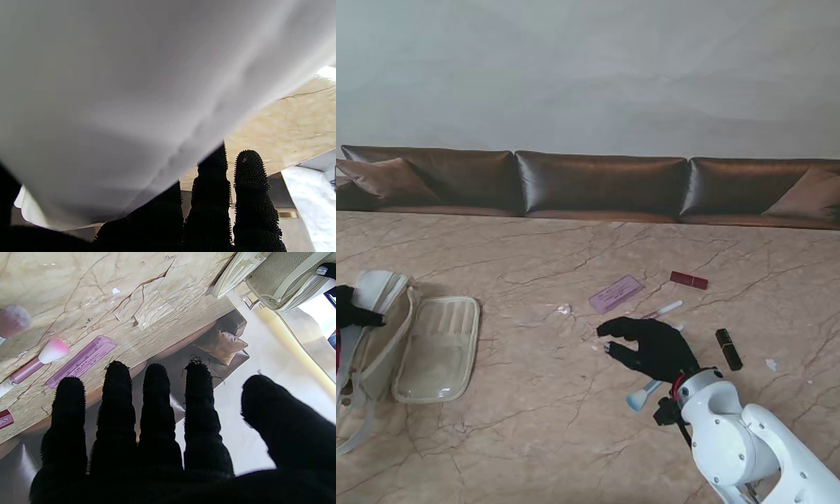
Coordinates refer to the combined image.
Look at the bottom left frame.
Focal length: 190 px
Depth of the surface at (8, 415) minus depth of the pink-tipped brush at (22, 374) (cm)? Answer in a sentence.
I'd say 6.6 cm.
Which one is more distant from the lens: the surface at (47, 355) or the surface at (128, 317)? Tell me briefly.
the surface at (128, 317)
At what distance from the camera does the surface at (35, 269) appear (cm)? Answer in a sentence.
The camera is 11.7 cm from the surface at (35, 269).
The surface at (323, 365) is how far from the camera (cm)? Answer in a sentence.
The depth is 100.2 cm.
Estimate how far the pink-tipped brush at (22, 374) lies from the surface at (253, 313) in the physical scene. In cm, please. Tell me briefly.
Around 106.2 cm.
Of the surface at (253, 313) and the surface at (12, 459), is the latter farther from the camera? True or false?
False
